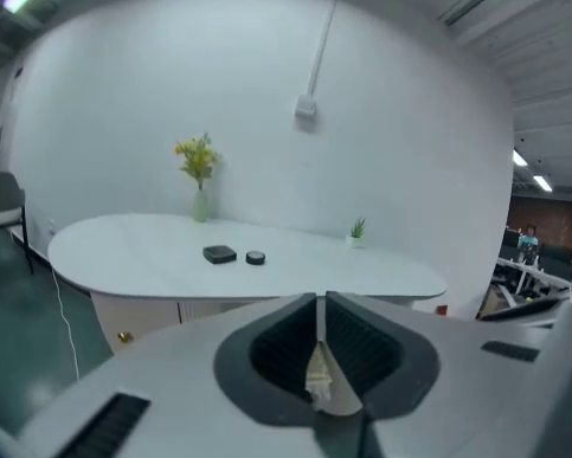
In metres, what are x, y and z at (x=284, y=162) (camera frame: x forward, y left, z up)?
(0.736, 0.010, 0.283)

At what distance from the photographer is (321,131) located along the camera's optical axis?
2.281ft

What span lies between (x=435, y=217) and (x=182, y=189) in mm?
1303

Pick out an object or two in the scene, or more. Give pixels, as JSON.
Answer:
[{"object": "small plant", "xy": [357, 230]}]

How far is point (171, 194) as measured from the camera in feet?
2.508

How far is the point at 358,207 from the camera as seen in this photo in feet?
2.573

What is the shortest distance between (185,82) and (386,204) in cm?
112.4

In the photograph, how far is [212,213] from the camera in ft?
2.602

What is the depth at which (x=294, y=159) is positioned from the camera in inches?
28.80

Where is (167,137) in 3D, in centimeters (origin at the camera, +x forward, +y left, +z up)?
(69.8, 55.1, 39.2)

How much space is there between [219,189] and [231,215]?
0.125 metres

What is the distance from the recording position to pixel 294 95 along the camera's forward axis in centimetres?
65.2

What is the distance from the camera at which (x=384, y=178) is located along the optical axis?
0.741 meters

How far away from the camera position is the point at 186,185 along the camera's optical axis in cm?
76.1

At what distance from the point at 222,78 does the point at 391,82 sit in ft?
2.630
